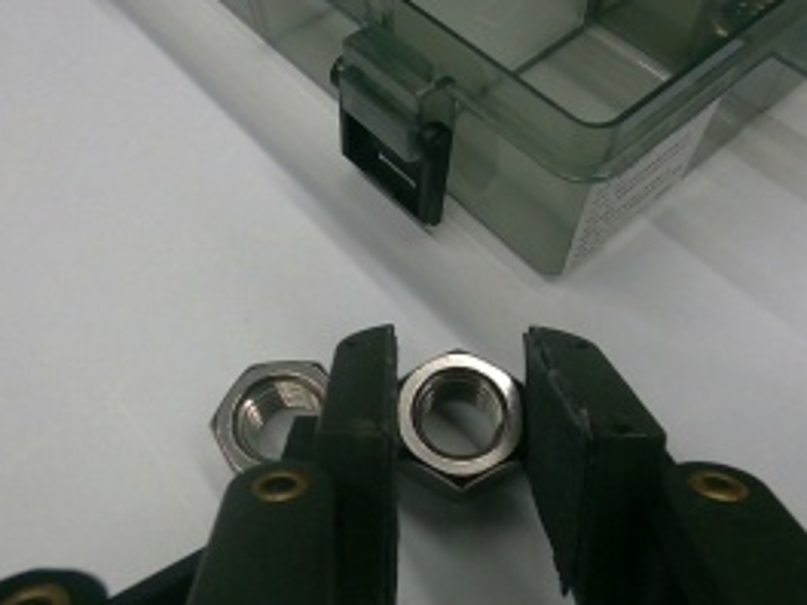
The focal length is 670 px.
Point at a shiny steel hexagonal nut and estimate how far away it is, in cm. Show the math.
Position in the image: (279, 389)
Edges: (225, 452), (308, 363)
Size in the image = √((308 - 225)² + (452 - 363)²) = 122 px
Physical size ≈ 1.8 cm
Distance = focal length × physical size / size in the image = 670 × 1.8 / 122 = 9.9 cm
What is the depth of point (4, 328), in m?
0.130
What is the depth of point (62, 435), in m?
0.119
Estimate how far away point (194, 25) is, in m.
0.171
